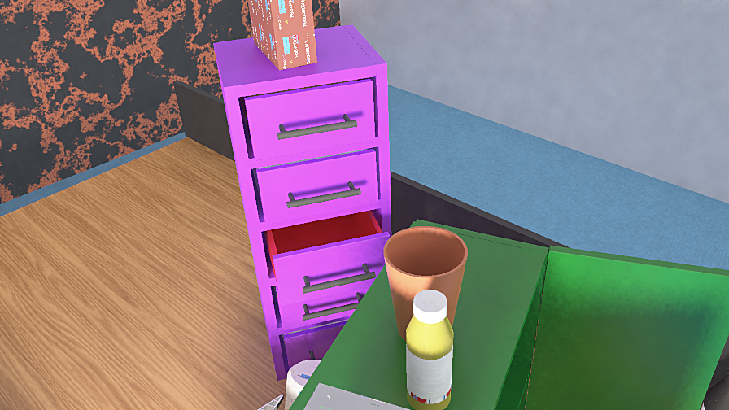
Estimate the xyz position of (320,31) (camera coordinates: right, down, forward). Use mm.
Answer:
(-76, -303, 1080)

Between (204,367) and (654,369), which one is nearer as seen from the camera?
(654,369)

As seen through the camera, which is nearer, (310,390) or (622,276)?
(310,390)

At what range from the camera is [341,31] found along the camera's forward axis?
42.30 inches

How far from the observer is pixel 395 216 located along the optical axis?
5.027 ft

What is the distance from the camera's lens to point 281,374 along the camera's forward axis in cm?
122.5

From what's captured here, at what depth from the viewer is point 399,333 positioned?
0.699m

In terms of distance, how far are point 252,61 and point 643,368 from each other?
736 millimetres

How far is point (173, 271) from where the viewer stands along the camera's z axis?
5.038ft

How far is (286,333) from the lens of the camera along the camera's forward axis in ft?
3.933

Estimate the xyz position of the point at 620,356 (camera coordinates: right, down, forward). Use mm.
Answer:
(360, 214, 871)

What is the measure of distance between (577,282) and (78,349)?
41.34 inches

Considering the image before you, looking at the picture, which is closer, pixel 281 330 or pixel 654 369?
pixel 654 369

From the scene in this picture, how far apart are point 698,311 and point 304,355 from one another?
696mm

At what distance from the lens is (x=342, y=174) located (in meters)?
1.005

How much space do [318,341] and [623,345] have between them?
56.1cm

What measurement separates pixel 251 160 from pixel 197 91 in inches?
43.56

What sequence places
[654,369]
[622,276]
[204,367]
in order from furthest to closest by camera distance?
[204,367] → [654,369] → [622,276]

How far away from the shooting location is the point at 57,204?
182.0 cm

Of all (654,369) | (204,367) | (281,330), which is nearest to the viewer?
(654,369)

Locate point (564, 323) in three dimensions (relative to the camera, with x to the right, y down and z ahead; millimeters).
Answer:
(280, 166, 868)

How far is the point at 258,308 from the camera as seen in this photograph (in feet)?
4.621

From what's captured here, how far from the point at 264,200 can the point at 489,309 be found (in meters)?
0.426
